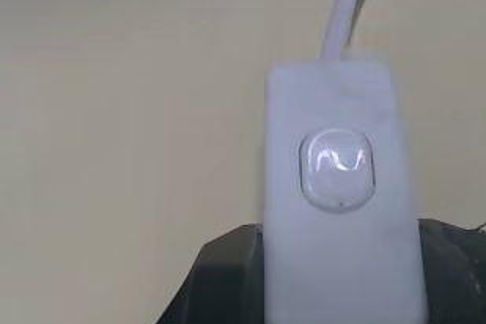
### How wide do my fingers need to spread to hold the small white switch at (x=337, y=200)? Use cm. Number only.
1.0

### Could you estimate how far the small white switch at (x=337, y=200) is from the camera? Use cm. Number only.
8.8

